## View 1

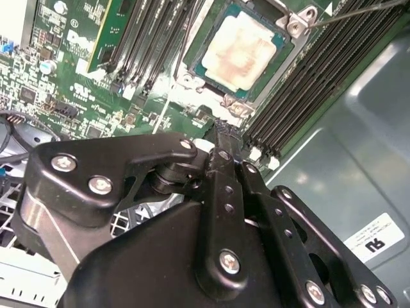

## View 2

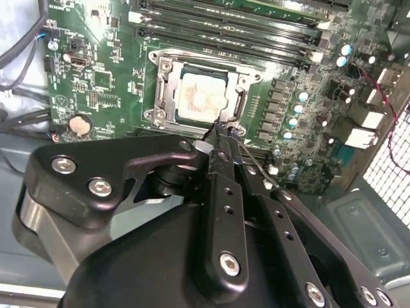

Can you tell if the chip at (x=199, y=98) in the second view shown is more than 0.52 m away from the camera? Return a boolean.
false
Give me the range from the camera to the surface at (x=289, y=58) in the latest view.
It's about 0.219 m away.
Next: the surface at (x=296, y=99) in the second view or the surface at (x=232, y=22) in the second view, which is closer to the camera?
The surface at (x=232, y=22) in the second view, by the look of it.
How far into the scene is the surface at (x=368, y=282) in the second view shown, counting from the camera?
I'd estimate 0.082 m.
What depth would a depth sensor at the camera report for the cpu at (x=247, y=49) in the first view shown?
0.178 m or so.
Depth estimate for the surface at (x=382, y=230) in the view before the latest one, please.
About 0.134 m from the camera.
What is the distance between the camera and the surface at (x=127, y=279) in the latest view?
I'd say 0.054 m.
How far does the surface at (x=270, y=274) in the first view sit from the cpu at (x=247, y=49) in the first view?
The distance is about 0.150 m.
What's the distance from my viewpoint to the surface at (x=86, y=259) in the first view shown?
Estimated at 0.055 m.
